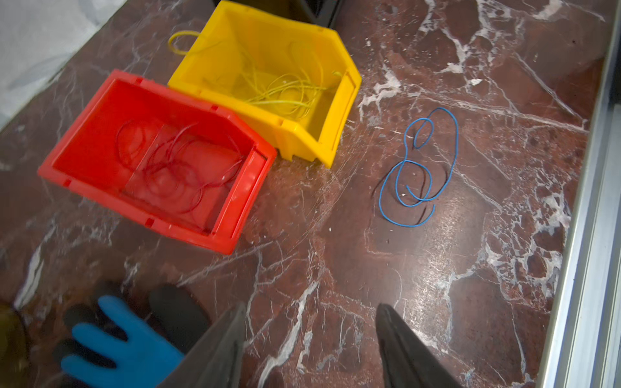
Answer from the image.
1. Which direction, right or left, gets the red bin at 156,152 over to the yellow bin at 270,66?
right
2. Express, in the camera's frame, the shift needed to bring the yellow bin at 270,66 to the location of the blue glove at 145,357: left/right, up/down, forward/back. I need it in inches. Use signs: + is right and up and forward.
[-3.8, -12.1, -4.2]
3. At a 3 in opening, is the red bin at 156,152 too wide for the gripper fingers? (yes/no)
yes
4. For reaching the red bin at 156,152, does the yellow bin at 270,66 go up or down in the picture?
down
